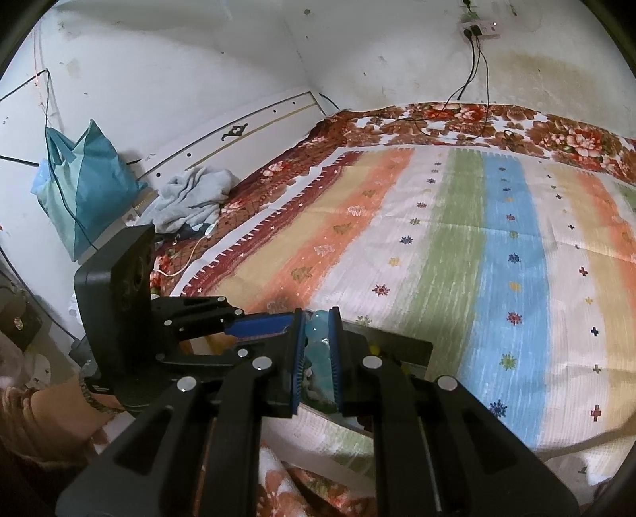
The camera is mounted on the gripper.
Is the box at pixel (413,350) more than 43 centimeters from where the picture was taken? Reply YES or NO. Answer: NO
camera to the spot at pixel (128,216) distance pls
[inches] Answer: roughly 26 inches
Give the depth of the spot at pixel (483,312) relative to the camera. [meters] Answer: roughly 0.25 meters
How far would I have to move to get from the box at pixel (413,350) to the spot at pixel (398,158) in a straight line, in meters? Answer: roughly 0.63 meters
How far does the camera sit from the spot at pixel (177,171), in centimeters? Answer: roughly 78 centimeters
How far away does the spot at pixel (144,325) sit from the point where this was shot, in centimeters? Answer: roughly 14 centimeters
